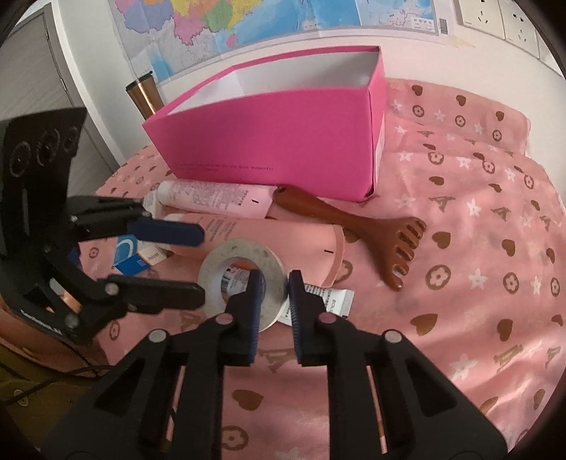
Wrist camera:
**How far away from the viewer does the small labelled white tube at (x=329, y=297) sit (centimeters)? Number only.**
13

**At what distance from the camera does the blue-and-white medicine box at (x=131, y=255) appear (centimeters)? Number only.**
18

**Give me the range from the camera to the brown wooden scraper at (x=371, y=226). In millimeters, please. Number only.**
155

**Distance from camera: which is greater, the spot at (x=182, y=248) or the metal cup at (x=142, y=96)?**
metal cup at (x=142, y=96)

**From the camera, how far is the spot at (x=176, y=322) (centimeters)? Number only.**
15

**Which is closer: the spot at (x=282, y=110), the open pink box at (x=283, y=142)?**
spot at (x=282, y=110)

